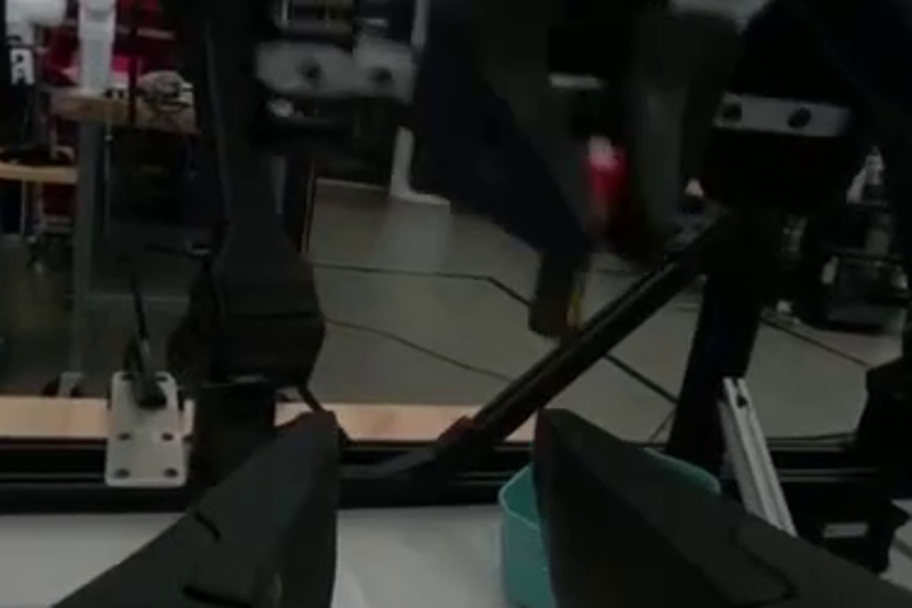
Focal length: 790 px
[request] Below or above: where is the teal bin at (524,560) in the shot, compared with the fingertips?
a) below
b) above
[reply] a) below
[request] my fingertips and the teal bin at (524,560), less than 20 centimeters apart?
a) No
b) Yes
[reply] a) No
